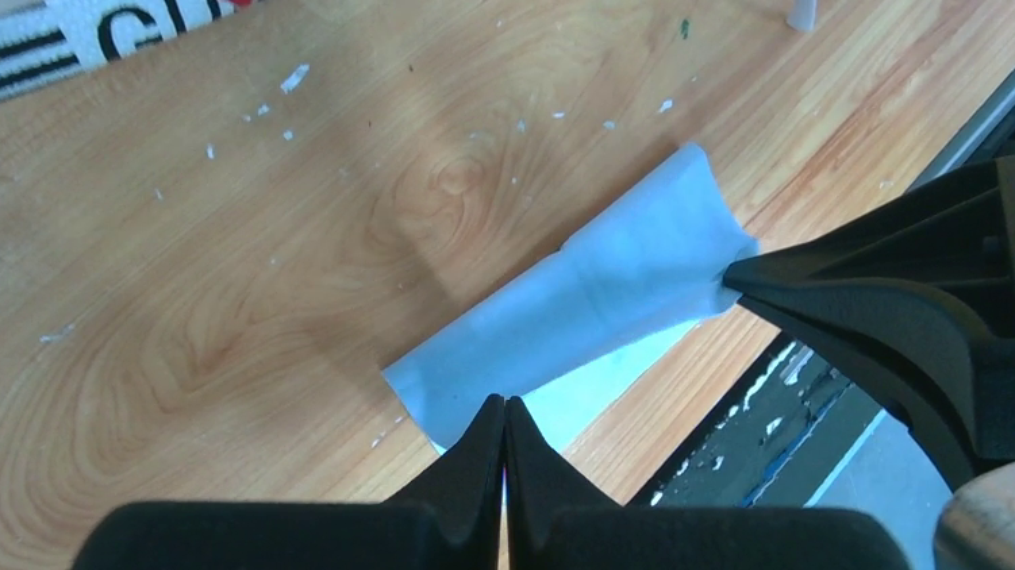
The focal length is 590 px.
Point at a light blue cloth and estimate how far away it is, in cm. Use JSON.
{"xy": [566, 334], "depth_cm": 19.5}
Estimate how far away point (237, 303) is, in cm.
14.6
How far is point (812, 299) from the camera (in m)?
0.159
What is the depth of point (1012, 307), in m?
0.111
